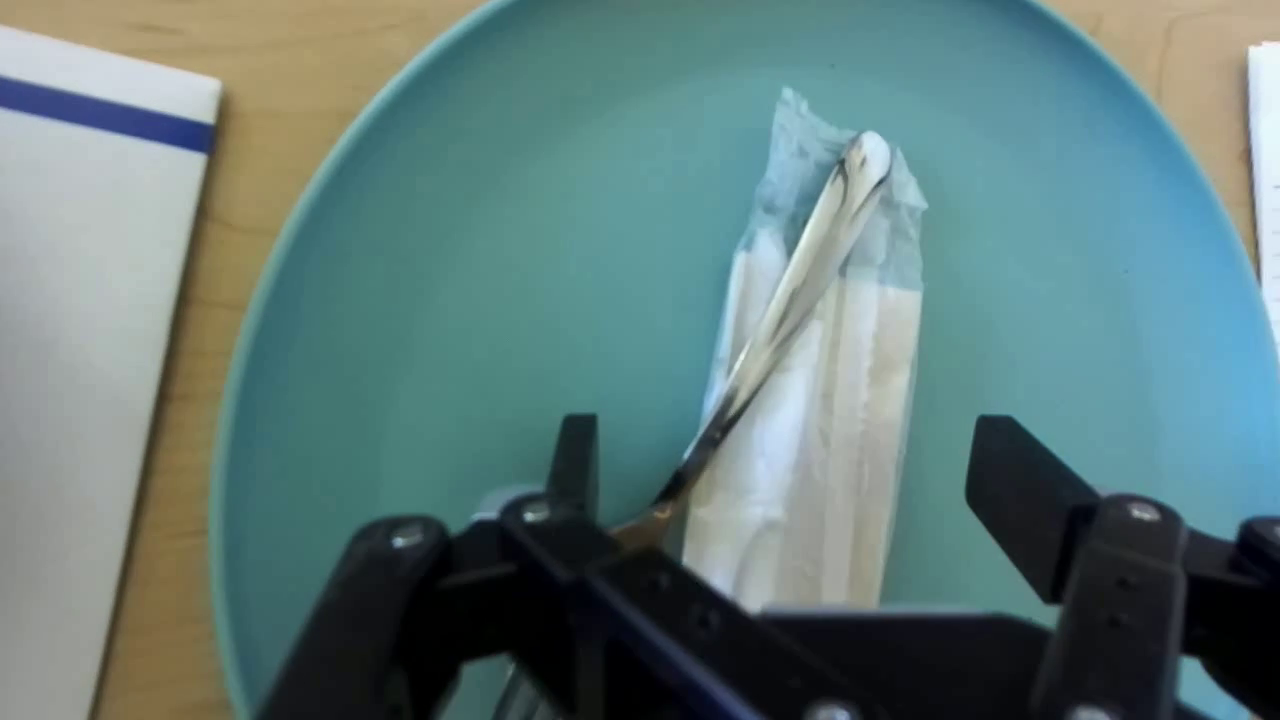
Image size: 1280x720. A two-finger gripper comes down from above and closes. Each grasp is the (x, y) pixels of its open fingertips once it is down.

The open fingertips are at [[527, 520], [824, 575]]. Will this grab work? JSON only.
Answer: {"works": false, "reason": "finger_hits_object"}

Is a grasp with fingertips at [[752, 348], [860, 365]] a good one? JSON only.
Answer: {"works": false, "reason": "too_narrow"}

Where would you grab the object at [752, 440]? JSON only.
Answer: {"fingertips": [[685, 322], [920, 389]]}

